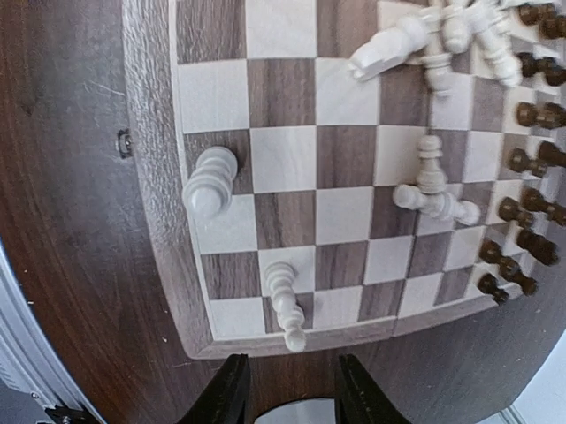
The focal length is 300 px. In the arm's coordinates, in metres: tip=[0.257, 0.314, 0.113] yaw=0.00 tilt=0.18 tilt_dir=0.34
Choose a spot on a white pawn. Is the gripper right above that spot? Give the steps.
White pawn: at (207, 192)
Going straight down, the gripper lands at: (269, 270)
Error right in the image ≈ -0.021 m
Error up in the image ≈ 0.059 m
Image right, in the arm's axes = (cos(yaw), sin(yaw)) = (cos(0.00), sin(0.00)) = (1.000, 0.000)
Image up, in the arm's axes = (-sin(yaw), cos(yaw)) = (0.000, 1.000)
Move = error right · image right + error up · image up = -0.021 · (1.000, 0.000) + 0.059 · (0.000, 1.000) = (-0.021, 0.059) m
Target = tip + move = (0.257, 0.314) + (-0.021, 0.059) = (0.236, 0.373) m
Distance to move = √((-0.021)² + 0.059²) = 0.063 m
Lined up (within 0.02 m)? 0.063 ≥ 0.02, so no
